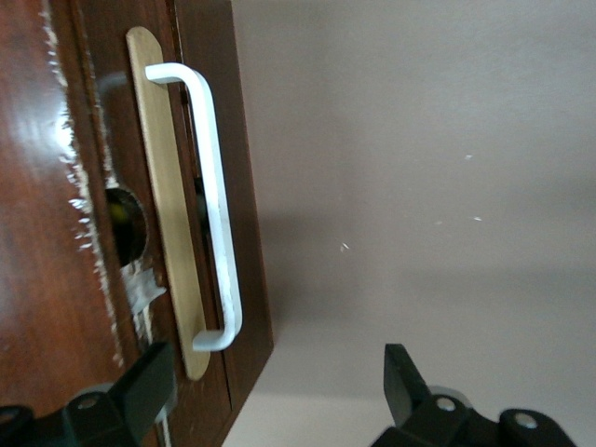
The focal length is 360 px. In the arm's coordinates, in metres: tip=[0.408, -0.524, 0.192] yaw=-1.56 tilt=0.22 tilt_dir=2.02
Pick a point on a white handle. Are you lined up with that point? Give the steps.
White handle: at (162, 74)
Going straight down, the gripper lands at: (331, 253)
Offset right in the image ~ -0.068 m
Offset up in the image ~ 0.137 m
Image right, in the arm's axes = (cos(yaw), sin(yaw)) = (cos(-1.56), sin(-1.56)) = (0.011, -1.000)
Image up, in the arm's axes = (-sin(yaw), cos(yaw)) = (1.000, 0.011)
Move = offset right * image right + offset up * image up = -0.068 * (0.011, -1.000) + 0.137 * (1.000, 0.011) = (0.136, 0.070) m
Goal = tip + move = (0.408, -0.524) + (0.136, 0.070) = (0.544, -0.454) m
Length of the move = sqrt(0.136**2 + 0.070**2) = 0.153 m
Lined up (within 0.02 m)? 0.153 >= 0.02, so no
